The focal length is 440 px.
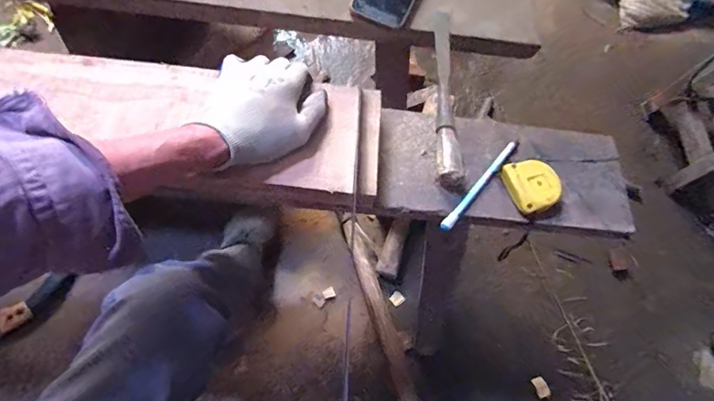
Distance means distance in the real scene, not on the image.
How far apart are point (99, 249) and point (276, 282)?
593 millimetres

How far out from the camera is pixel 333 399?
0.821 meters

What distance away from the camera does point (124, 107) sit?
0.458 metres

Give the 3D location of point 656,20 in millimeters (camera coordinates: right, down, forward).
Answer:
(856, -513, 1250)

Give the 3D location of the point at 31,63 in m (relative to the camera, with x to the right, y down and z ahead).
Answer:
(-0.347, -0.146, 0.466)

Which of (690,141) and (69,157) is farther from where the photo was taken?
(690,141)

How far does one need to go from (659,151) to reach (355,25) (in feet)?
2.987

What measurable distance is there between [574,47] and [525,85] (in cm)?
16.9

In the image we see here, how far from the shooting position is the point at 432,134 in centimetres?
52.2

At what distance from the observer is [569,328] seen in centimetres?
89.5

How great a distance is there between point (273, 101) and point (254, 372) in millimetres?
595

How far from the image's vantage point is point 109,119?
0.451 m

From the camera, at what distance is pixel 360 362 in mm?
853

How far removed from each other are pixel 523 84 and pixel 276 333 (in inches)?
39.53

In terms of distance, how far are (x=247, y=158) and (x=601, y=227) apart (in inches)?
15.46

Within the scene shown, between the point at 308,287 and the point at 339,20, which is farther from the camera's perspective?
the point at 308,287

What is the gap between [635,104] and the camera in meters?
1.159

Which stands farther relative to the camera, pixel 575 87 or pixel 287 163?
pixel 575 87

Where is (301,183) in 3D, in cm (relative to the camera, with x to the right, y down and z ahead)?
(-5.7, -1.8, 44.4)

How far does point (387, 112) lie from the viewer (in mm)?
537

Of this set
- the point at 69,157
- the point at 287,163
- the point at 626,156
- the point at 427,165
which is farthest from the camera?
the point at 626,156

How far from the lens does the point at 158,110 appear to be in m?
0.460

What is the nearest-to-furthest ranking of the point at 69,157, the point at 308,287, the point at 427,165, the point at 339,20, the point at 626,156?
1. the point at 69,157
2. the point at 427,165
3. the point at 339,20
4. the point at 308,287
5. the point at 626,156
